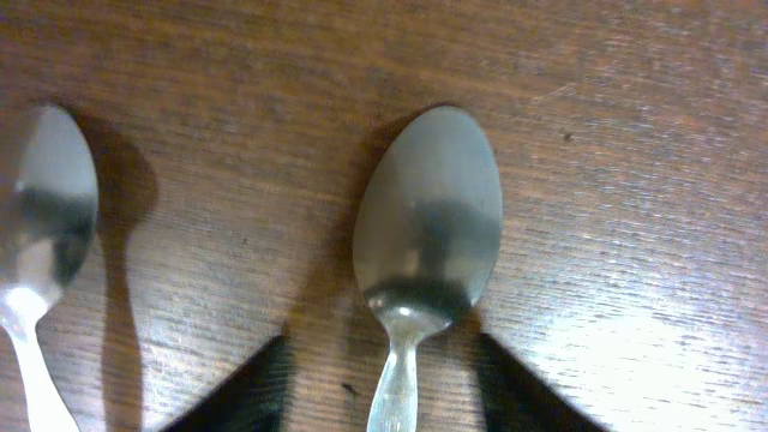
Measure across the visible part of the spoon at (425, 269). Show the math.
True size ≈ 2.8 cm
Edges: (354, 269), (492, 269)
Apparent size = 492 - 354 = 138 px
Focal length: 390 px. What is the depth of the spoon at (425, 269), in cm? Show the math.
Distance from the camera = focal length · true size / apparent size = 390 · 2.8 / 138 = 7.9 cm
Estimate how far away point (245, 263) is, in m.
0.090
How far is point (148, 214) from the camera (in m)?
0.086
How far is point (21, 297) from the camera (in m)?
0.074
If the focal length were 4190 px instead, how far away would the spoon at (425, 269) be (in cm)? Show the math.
Distance from the camera = focal length · true size / apparent size = 4190 · 2.8 / 138 = 85.0 cm
